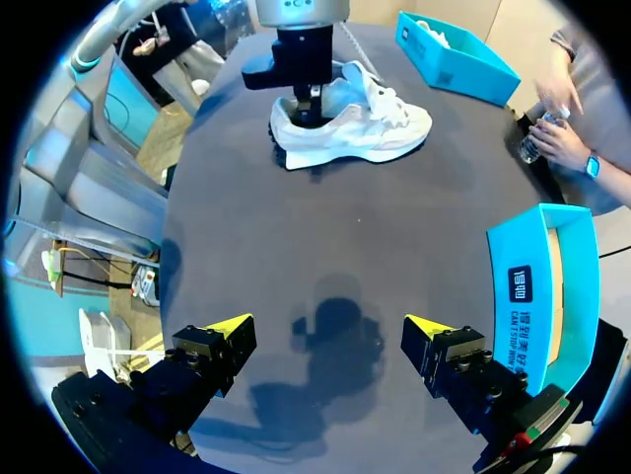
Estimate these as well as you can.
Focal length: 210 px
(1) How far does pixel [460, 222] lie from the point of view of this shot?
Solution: It's 31 cm away.
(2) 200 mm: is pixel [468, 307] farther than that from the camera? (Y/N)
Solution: Y
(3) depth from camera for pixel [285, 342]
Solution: Close to 29 cm.
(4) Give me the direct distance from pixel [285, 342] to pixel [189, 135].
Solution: Close to 53 cm.
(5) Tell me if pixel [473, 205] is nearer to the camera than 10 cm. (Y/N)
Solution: N
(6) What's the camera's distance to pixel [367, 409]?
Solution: It's about 25 cm away.
